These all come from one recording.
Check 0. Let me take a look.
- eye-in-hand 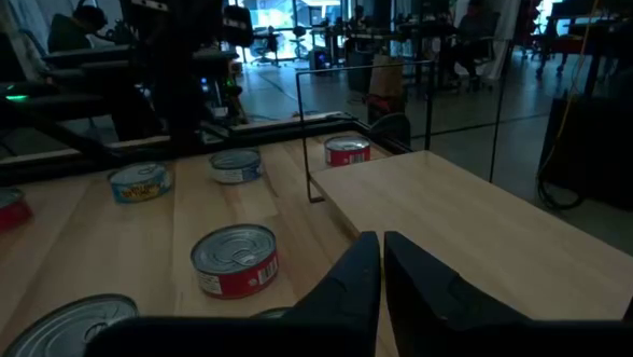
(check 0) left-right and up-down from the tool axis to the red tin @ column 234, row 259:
Left: 12.2 cm, then down: 13.0 cm.
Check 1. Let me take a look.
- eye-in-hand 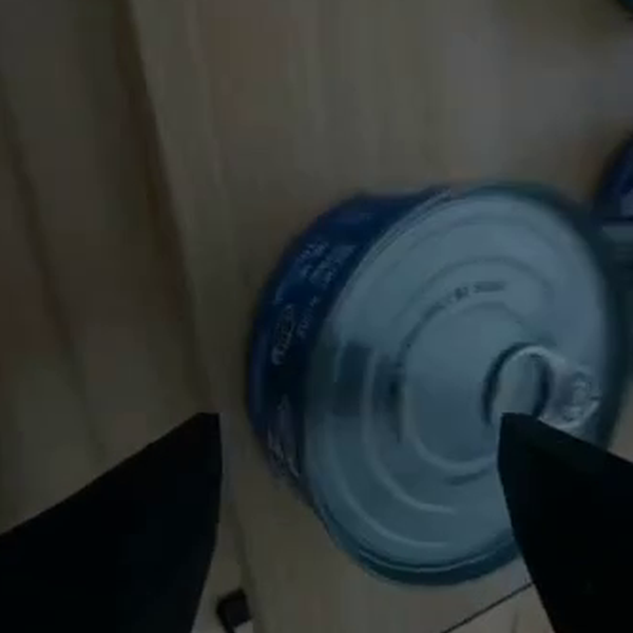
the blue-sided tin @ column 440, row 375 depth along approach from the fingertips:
1.7 cm.
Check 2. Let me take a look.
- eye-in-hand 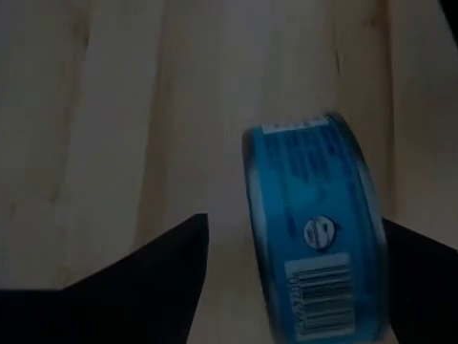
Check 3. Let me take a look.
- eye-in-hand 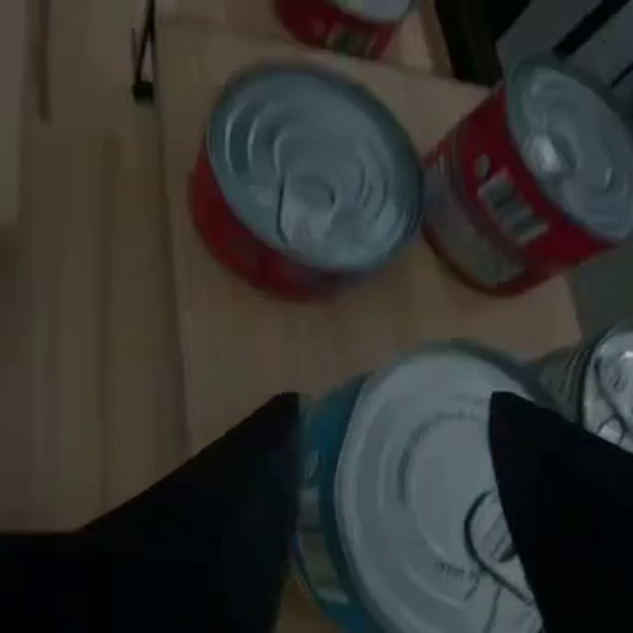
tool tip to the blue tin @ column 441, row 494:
5.8 cm.
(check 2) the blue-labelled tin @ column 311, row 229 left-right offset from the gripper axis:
Right: 0.3 cm.
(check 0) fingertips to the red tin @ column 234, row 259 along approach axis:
20.0 cm.
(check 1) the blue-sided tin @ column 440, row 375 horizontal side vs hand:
Right.
